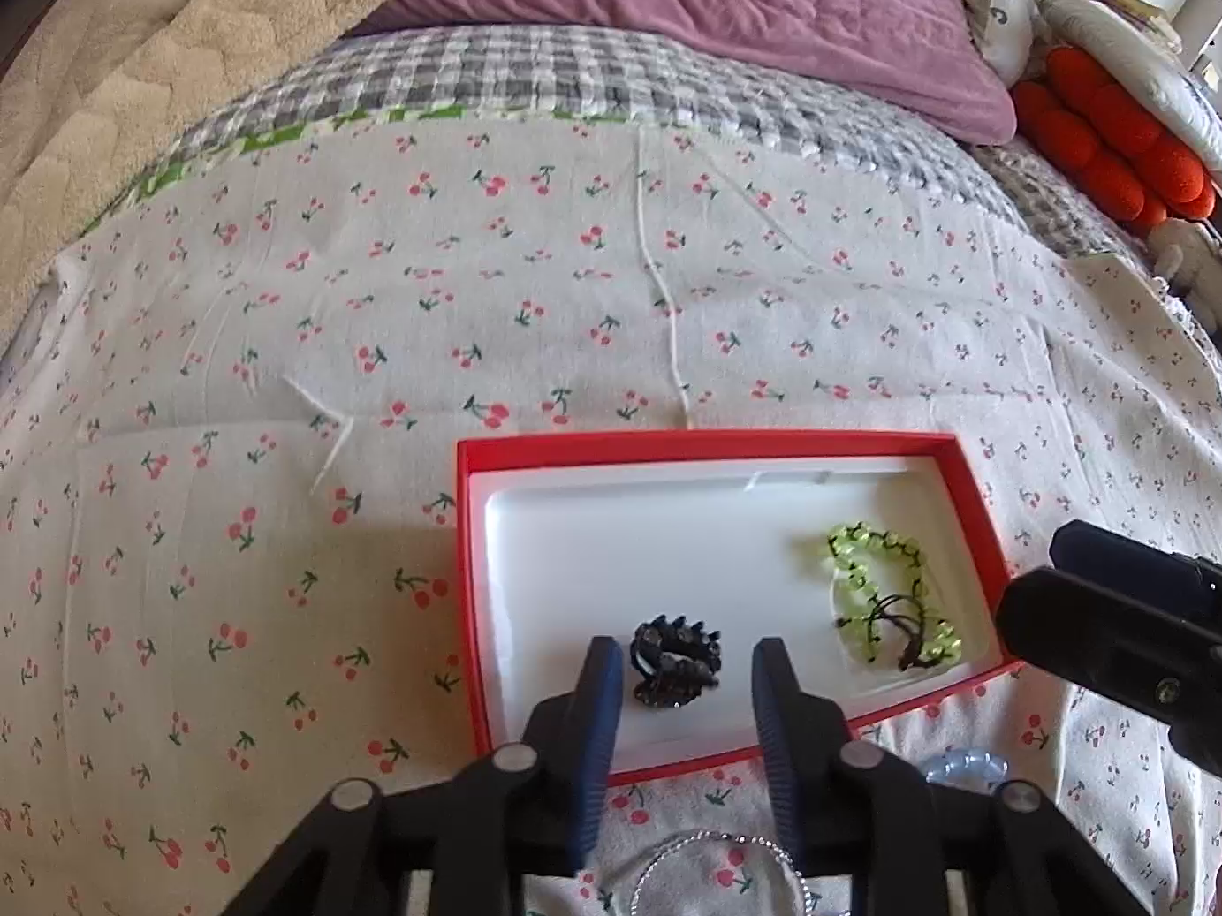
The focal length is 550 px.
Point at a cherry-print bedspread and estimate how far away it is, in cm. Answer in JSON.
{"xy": [247, 375], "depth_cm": 16.0}
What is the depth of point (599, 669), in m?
0.106
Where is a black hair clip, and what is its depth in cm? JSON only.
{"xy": [674, 658], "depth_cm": 13.4}
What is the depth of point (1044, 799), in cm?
6.1
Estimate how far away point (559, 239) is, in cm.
24.7
